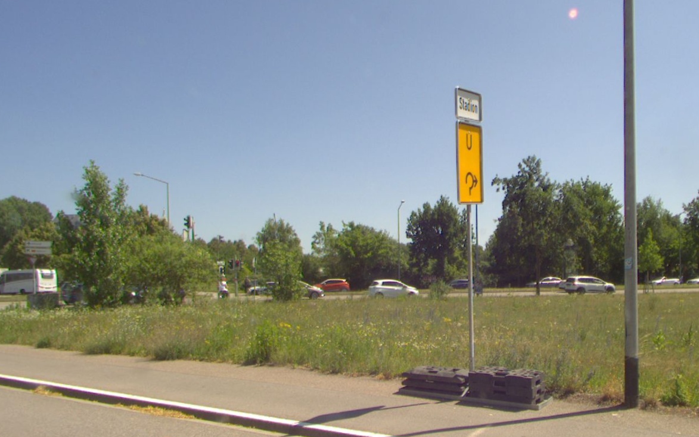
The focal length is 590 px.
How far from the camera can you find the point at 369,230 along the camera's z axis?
73.9m

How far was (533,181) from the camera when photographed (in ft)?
145

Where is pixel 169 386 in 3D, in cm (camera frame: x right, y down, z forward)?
(-249, 227, 842)

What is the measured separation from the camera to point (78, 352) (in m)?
12.8

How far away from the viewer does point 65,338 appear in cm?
1376

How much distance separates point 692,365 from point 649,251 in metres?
43.0

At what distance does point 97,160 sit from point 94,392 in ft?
65.6

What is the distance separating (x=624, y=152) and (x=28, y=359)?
11375mm

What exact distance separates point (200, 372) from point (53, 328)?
883 centimetres

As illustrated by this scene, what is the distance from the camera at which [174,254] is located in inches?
1068

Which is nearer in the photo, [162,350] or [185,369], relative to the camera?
[185,369]

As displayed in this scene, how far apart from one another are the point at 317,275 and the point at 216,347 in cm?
6346

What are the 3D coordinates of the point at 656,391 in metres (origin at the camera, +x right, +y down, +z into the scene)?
(3.38, 1.82, 5.94)

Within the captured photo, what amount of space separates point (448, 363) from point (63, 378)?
5904 mm

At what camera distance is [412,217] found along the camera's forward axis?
230ft

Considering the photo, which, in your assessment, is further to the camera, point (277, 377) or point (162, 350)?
point (162, 350)

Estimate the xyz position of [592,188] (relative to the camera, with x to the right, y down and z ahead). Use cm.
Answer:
(3013, -377, 7012)

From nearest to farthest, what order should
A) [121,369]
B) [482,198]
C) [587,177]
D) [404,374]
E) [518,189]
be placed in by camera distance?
1. [482,198]
2. [404,374]
3. [121,369]
4. [518,189]
5. [587,177]

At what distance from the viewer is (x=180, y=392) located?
26.2ft

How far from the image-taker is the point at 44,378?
9.67 meters

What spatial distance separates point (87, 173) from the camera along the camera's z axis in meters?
26.3

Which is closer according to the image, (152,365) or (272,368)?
(272,368)

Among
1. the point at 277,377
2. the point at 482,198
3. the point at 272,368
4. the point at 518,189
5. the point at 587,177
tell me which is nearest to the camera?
the point at 482,198
